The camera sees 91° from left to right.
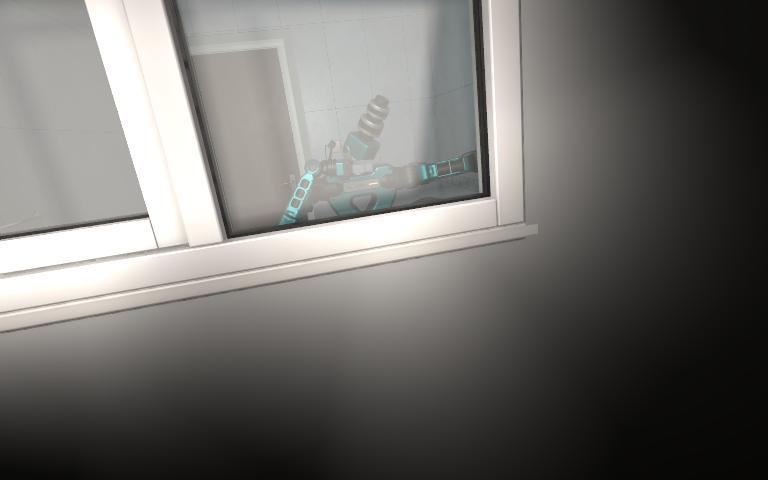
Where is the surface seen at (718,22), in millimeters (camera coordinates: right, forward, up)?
(560, 633, 364)

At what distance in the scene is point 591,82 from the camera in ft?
2.029

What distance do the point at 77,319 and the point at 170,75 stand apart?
38.5cm

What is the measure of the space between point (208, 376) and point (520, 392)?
580mm

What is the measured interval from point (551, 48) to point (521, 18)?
6.8cm

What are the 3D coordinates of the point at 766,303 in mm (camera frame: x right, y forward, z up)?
(824, 815, -137)

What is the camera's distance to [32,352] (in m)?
0.562

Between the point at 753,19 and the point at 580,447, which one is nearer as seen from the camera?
the point at 753,19

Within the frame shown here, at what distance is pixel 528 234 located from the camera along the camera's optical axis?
667 millimetres

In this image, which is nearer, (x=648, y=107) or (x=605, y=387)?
(x=648, y=107)

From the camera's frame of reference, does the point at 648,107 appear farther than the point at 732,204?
No

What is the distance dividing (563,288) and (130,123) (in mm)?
758

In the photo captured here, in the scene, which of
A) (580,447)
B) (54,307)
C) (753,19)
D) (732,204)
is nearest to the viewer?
(54,307)

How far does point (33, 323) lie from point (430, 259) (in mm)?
605

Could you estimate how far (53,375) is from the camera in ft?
1.891

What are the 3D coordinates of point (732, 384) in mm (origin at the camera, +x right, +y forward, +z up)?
(791, 858, -328)

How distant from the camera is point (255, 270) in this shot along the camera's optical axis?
0.595 m

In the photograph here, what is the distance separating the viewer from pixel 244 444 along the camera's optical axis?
2.186ft

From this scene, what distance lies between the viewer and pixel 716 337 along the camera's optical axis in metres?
0.813

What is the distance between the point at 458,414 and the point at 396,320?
0.807ft

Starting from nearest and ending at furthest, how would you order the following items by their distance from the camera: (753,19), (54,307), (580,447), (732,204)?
(54,307)
(753,19)
(732,204)
(580,447)

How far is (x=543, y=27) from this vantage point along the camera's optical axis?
1.910 ft

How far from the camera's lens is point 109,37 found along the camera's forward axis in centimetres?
50.1
